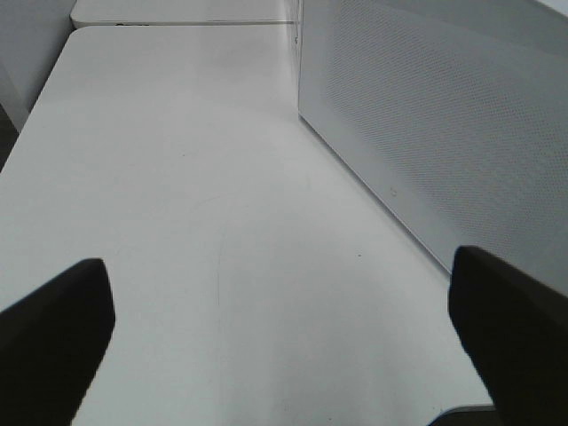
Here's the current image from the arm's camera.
1. For this image, determine the depth of the perforated white panel at (444,116).
Options: 20.3 cm | 32.3 cm | 51.4 cm | 12.8 cm
32.3 cm
2. Using depth, how far is point (455,81) from the perforated white panel at (444,116)?
2.9 cm
3. what is distance of the bare white table at (196,196) to the camera
Options: 45.0 cm | 92.2 cm
45.0 cm
4. Depth estimate for point (219,304), please.
Options: 37.2 cm | 127.1 cm | 68.7 cm
37.2 cm
5. Which is the more distant of point (388,88) and point (455,81)?
Options: point (388,88) | point (455,81)
point (388,88)
6. Looking at this photo, what's the depth of point (101,182)?
Options: 28.8 cm | 46.3 cm
46.3 cm
